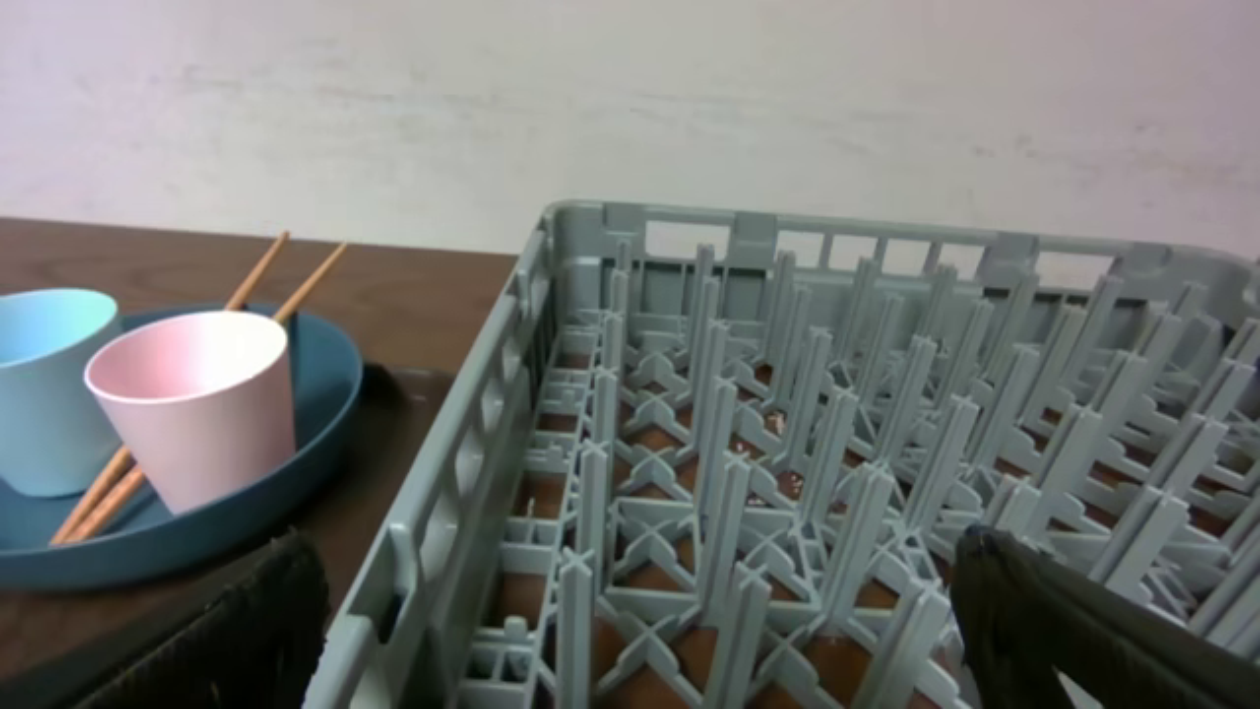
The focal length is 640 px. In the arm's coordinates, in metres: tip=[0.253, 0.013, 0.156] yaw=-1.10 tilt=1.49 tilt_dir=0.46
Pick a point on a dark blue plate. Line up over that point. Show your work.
Dark blue plate: pixel (154, 542)
Going straight down, the gripper lands: below the picture
Offset right in the picture ≈ -0.183 m
Offset up in the picture ≈ 0.114 m
Picture right, in the arm's axes = (cos(yaw), sin(yaw)) = (cos(-1.10), sin(-1.10)) = (0.454, -0.891)
Picture up, in the arm's axes = (-sin(yaw), cos(yaw)) = (0.891, 0.454)
Move = offset right × picture right + offset up × picture up = -0.183 × (0.454, -0.891) + 0.114 × (0.891, 0.454) = (0.018, 0.215) m
New position = tip + move = (0.253, 0.013) + (0.018, 0.215) = (0.271, 0.228) m
Distance to move = √(0.018² + 0.215²) = 0.216 m
Lined up before moving (within 0.02 m)? 0.216 ≥ 0.02, so no
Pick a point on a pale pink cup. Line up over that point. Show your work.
Pale pink cup: pixel (168, 367)
Going straight down, the gripper lands: below the picture
Offset right in the picture ≈ -0.213 m
Offset up in the picture ≈ 0.189 m
Picture right, in the arm's axes = (cos(yaw), sin(yaw)) = (cos(-1.10), sin(-1.10)) = (0.454, -0.891)
Picture up, in the arm's axes = (-sin(yaw), cos(yaw)) = (0.891, 0.454)
Move = offset right × picture right + offset up × picture up = -0.213 × (0.454, -0.891) + 0.189 × (0.891, 0.454) = (0.072, 0.276) m
New position = tip + move = (0.253, 0.013) + (0.072, 0.276) = (0.325, 0.289) m
Distance to move = √(0.072² + 0.276²) = 0.285 m
Lined up before moving (within 0.02 m)? 0.285 ≥ 0.02, so no
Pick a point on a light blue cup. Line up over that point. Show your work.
Light blue cup: pixel (60, 323)
Going straight down, the gripper lands: below the picture
Offset right in the picture ≈ -0.278 m
Offset up in the picture ≈ 0.214 m
Picture right, in the arm's axes = (cos(yaw), sin(yaw)) = (cos(-1.10), sin(-1.10)) = (0.454, -0.891)
Picture up, in the arm's axes = (-sin(yaw), cos(yaw)) = (0.891, 0.454)
Move = offset right × picture right + offset up × picture up = -0.278 × (0.454, -0.891) + 0.214 × (0.891, 0.454) = (0.064, 0.345) m
New position = tip + move = (0.253, 0.013) + (0.064, 0.345) = (0.317, 0.358) m
Distance to move = √(0.064² + 0.345²) = 0.351 m
Lined up before moving (within 0.02 m)? 0.351 ≥ 0.02, so no
